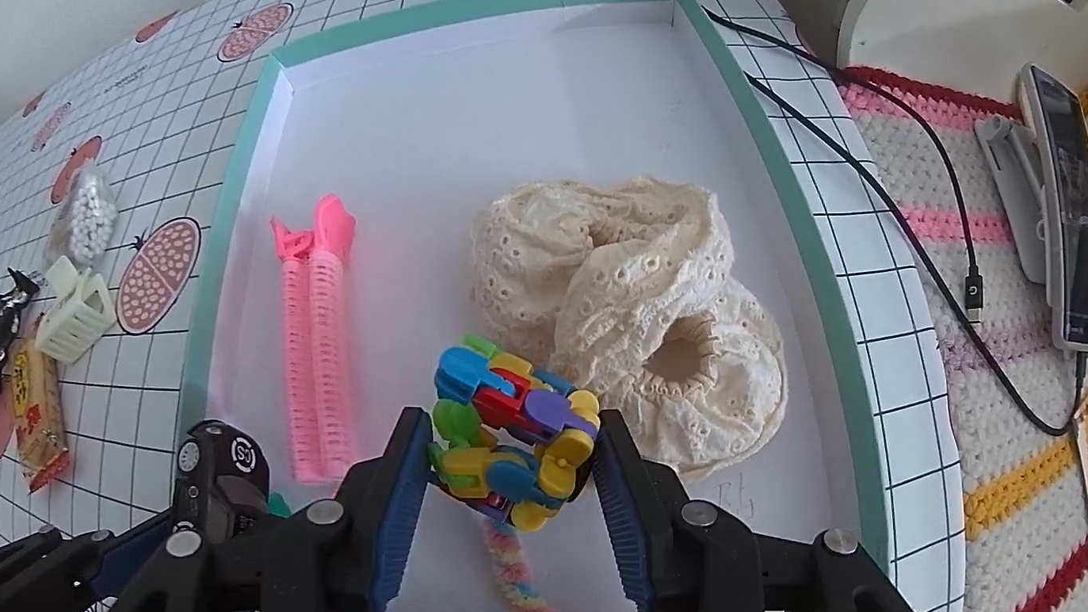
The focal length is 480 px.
The estimated width of the multicoloured plastic link toy is 37 millimeters.
The distance from the camera to the multicoloured plastic link toy is 99 millimeters.
